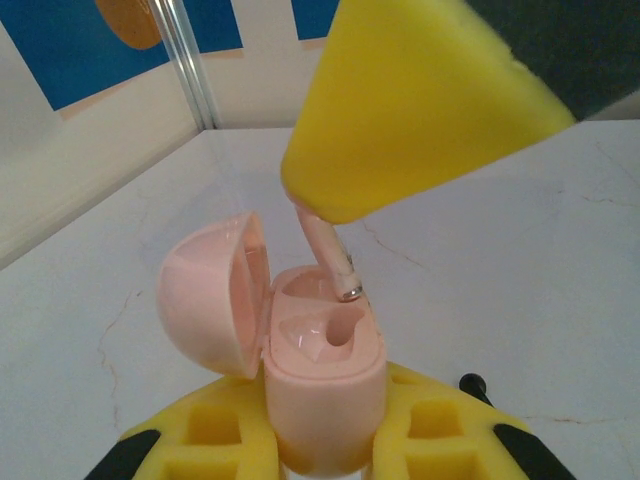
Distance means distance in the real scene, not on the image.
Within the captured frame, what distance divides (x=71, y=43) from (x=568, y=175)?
669mm

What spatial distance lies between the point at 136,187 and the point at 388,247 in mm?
421

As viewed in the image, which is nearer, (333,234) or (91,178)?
(333,234)

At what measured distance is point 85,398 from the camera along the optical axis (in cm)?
29.1

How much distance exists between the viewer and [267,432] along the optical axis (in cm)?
6.2

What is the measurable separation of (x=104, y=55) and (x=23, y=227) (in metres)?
0.29

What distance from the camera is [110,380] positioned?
30.1 cm

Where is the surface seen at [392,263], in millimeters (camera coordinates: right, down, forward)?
(64, 22, 352)

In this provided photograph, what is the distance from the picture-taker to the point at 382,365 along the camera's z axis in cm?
6.0

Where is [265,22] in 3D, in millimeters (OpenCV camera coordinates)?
(-92, -362, 651)

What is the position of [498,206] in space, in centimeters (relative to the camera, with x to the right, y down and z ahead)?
(17.7, -3.3, 39.0)

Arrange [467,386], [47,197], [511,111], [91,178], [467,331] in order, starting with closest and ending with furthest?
[511,111], [467,386], [467,331], [47,197], [91,178]

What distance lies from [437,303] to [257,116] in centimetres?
58.2

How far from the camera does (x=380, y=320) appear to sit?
0.987 ft

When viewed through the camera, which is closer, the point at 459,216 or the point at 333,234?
the point at 333,234

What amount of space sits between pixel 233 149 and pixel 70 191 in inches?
9.73

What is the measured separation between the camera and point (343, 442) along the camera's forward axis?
0.06 metres

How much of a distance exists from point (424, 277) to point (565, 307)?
0.10 metres

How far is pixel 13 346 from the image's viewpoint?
1.161 ft

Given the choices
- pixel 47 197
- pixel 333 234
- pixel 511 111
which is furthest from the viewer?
pixel 47 197

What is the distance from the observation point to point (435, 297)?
12.18 inches

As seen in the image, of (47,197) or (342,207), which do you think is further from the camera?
(47,197)

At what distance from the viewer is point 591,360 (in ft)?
0.80
